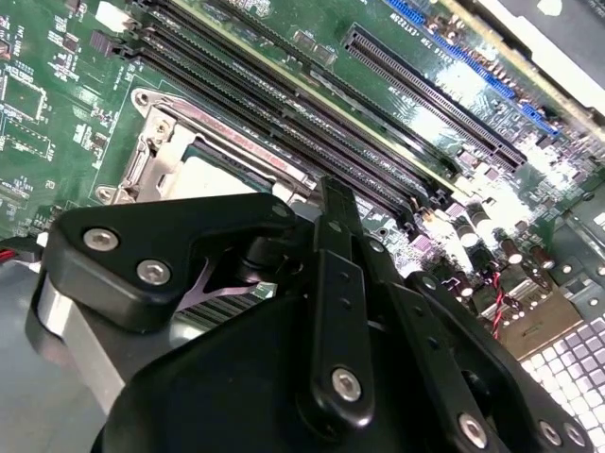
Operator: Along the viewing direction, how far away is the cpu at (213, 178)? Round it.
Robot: The camera is 0.17 m from the cpu at (213, 178).
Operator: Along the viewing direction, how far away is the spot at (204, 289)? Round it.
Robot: The camera is 0.10 m from the spot at (204, 289).
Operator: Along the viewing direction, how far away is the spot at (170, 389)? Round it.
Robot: The camera is 0.06 m from the spot at (170, 389).
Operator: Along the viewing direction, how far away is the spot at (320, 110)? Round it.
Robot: The camera is 0.15 m from the spot at (320, 110).
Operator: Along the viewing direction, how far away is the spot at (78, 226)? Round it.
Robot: The camera is 0.07 m from the spot at (78, 226).
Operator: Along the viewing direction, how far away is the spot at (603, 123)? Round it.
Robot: The camera is 0.09 m from the spot at (603, 123).
